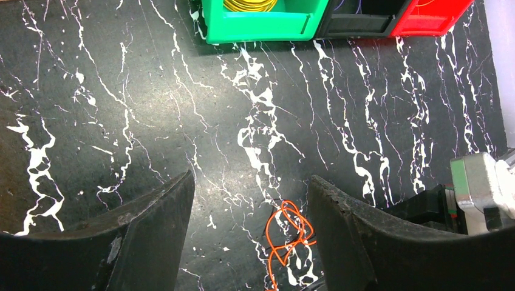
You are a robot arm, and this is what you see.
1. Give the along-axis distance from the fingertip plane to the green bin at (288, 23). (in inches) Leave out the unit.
7.3
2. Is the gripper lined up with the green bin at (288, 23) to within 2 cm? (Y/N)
N
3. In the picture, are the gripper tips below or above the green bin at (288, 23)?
below
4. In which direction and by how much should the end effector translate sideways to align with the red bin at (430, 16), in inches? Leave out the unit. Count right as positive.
9.4
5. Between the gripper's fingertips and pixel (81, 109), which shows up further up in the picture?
pixel (81, 109)
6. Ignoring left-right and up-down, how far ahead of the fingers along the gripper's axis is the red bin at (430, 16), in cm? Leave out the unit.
27.6
